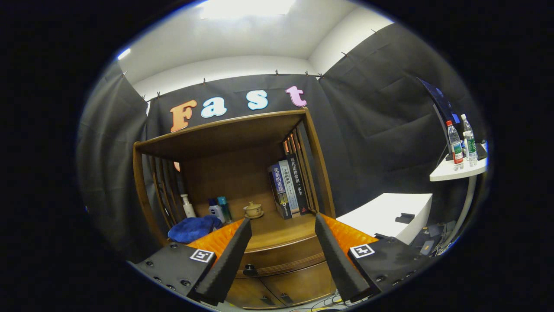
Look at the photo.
From the camera's point of view, is the spot at pixel (281, 147) or the spot at pixel (308, 264) farther away? -> the spot at pixel (281, 147)
Of the spot at pixel (327, 177) and the spot at pixel (219, 249), which sits deeper in the scene? -> the spot at pixel (327, 177)
Which one is closer up, the spot at pixel (386, 232) or the spot at pixel (356, 193)? -> the spot at pixel (386, 232)
Less than 100 cm from the camera: is that where the countertop seen at (281, 232) is? -> yes
Distance between the spot at pixel (356, 193) and the countertop seen at (281, 232) please
Roughly is fine. -> approximately 112 cm
